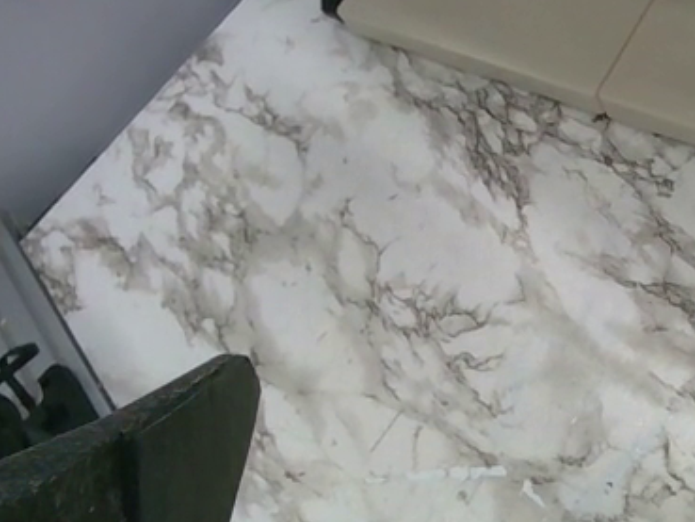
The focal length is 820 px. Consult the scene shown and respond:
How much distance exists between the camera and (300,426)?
20.72 inches

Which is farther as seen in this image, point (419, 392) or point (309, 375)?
point (309, 375)

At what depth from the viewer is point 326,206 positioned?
1.921ft

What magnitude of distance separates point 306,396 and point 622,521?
219 mm

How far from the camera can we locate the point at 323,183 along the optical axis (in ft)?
1.951

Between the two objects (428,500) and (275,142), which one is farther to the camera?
(275,142)

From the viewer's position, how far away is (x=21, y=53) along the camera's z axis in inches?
28.31

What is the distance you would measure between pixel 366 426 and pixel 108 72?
0.428 meters

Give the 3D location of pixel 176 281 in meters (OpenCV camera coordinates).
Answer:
(-0.121, 0.015, 0.639)

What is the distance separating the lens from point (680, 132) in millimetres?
435

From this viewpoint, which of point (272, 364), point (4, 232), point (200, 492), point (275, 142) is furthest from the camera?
point (4, 232)

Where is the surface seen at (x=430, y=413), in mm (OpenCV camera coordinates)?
(49, 89, 477)

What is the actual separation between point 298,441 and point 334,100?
9.90 inches

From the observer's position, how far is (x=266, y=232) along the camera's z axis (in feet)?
1.991

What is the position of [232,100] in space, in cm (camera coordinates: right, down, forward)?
(-8.7, -12.7, 68.3)

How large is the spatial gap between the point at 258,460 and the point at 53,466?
446 mm

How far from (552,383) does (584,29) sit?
22.0 centimetres

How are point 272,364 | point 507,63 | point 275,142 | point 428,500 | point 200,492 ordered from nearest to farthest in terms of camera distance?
point 200,492 → point 428,500 → point 507,63 → point 272,364 → point 275,142

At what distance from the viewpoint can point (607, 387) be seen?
422 millimetres

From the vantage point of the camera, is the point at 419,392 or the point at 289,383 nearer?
the point at 419,392

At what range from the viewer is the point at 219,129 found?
678mm

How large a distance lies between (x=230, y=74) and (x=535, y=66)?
28.9 centimetres

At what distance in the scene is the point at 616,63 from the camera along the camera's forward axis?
1.530 ft
